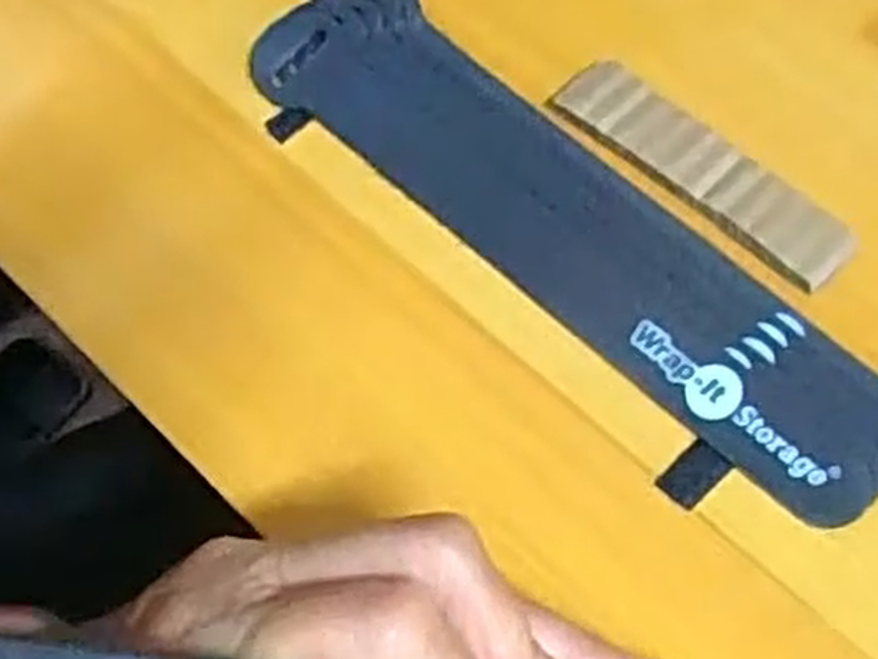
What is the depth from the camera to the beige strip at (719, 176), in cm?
29.8
